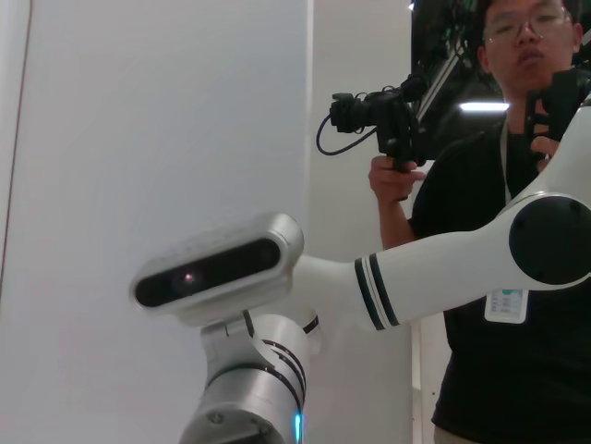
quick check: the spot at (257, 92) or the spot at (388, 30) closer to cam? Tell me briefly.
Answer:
Closer: the spot at (257, 92)
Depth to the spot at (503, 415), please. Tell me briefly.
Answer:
Somewhere near 37.5 inches.
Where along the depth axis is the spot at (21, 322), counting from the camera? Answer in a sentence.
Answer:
That's 28.3 inches.
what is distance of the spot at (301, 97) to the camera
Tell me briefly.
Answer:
30.2 inches, roughly.
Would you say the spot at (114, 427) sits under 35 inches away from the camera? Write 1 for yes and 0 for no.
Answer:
1
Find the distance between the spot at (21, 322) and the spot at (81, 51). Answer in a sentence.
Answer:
I get 14.6 inches.
